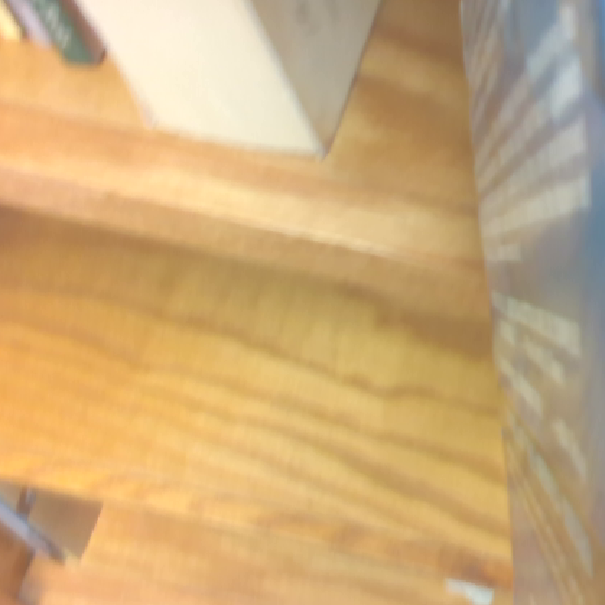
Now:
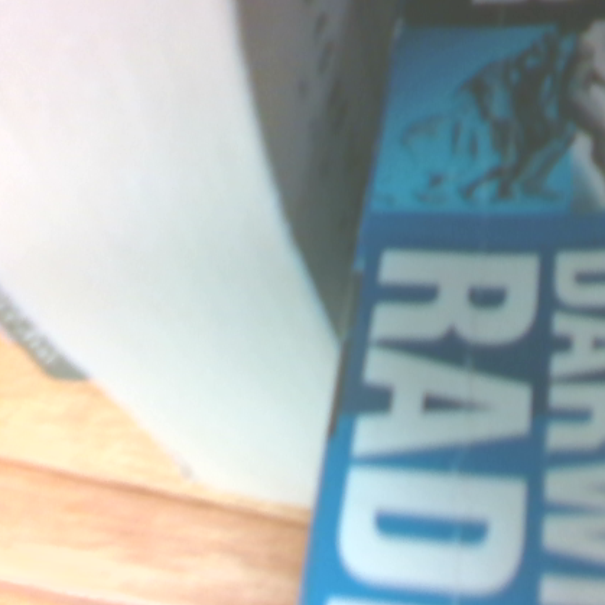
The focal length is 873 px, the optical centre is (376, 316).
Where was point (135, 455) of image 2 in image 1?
[122, 114]
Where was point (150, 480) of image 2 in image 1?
[132, 128]
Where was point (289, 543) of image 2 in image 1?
[226, 169]
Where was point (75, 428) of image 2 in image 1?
[82, 97]
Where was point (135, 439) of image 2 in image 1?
[122, 105]
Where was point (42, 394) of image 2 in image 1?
[61, 78]
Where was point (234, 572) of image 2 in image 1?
[187, 182]
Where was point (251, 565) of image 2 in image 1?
[199, 179]
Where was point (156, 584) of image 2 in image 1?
[133, 185]
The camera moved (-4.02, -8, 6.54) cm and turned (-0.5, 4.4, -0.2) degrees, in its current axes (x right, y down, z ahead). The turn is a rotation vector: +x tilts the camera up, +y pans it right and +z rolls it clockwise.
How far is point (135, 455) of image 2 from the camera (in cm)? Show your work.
In image 1: (122, 114)
Lens distortion: small
With the camera's turn undone = (122, 114) rotated by (0.5, -4.4, 0.2) degrees = (48, 100)
Shift in y = 100 - 455 = -355 px
Pixels from centre = 100 - 316 = -216 px
Depth = (focal length × move down - pixels from centre × move ahead) / shift = (873 × (-8) - (-216) × 6.54) / (-355) = (-6984 - (-1412.64)) / (-355) = -5571.36 / (-355) = 15.7 cm
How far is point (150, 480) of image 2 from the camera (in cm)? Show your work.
In image 1: (132, 128)
Lens distortion: small
With the camera's turn undone = (132, 128) rotated by (0.5, -4.4, 0.2) degrees = (58, 114)
Shift in y = 114 - 480 = -366 px
Pixels from centre = 114 - 316 = -202 px
Depth = (focal length × move down - pixels from centre × move ahead) / shift = (873 × (-8) - (-202) × 6.54) / (-366) = (-6984 - (-1321.08)) / (-366) = -5662.92 / (-366) = 15.5 cm
